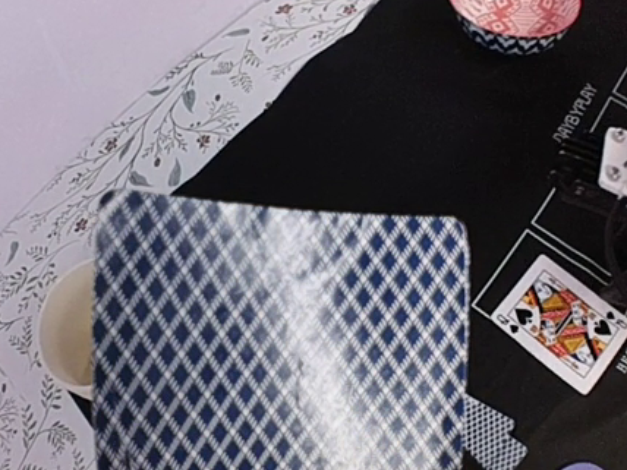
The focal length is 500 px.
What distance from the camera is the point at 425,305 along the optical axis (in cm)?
8.2

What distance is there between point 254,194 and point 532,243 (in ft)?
0.719

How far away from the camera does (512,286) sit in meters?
0.322

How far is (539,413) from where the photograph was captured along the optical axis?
282mm

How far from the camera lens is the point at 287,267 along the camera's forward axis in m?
0.077

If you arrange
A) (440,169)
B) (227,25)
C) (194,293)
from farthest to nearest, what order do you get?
1. (227,25)
2. (440,169)
3. (194,293)

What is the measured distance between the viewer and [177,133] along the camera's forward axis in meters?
0.459

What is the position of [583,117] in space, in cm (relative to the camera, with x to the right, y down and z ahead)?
(22.4, -9.5, 36.5)

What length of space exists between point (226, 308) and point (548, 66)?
422mm

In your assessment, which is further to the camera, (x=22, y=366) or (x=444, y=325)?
(x=22, y=366)

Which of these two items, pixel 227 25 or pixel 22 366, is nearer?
pixel 22 366

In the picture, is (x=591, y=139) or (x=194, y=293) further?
(x=591, y=139)

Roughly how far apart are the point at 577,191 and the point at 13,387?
456 mm

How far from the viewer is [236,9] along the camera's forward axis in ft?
1.686

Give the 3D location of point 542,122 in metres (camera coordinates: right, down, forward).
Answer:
(0.187, -0.091, 0.371)

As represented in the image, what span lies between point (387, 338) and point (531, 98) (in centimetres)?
37.4

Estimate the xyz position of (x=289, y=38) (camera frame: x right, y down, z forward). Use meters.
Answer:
(-0.024, -0.201, 0.485)

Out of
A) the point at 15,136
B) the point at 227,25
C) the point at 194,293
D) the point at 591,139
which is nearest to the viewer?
the point at 194,293

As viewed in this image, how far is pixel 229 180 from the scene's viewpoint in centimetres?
41.4

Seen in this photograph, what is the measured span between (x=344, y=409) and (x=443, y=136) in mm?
343

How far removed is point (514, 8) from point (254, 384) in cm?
46.6

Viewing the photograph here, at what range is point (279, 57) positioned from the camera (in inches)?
18.70

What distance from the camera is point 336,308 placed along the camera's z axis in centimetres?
7.8
